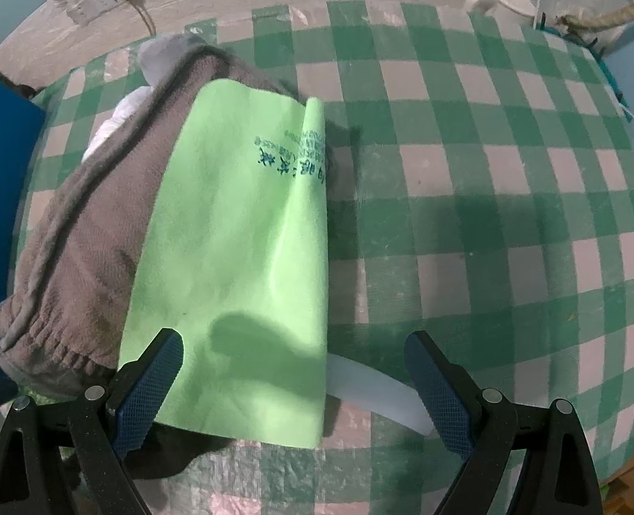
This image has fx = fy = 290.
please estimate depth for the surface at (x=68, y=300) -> 94 millimetres
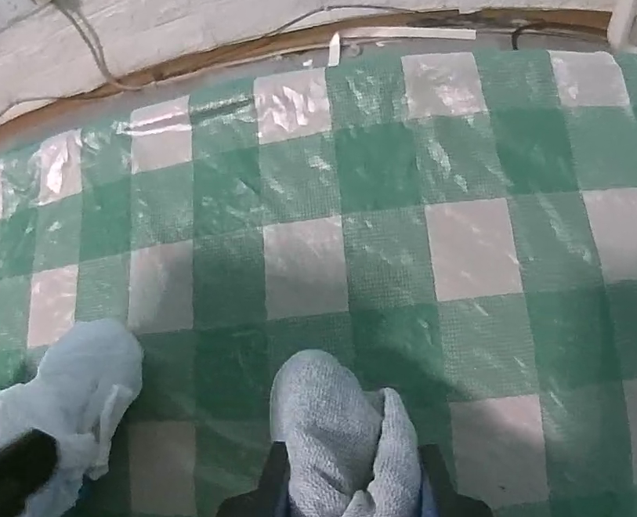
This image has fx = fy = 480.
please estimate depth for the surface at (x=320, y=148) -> 185 millimetres
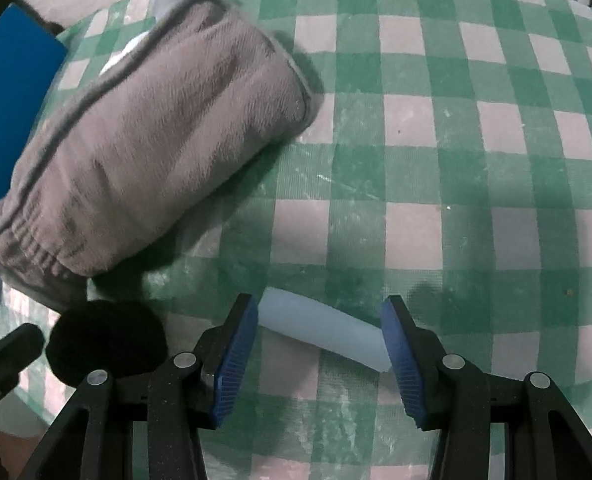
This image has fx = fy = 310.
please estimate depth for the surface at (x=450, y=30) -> 159 millimetres
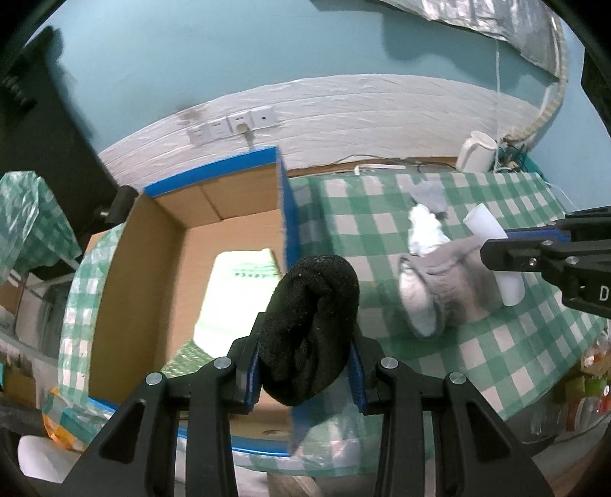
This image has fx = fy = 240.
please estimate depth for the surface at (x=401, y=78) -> 589 millimetres
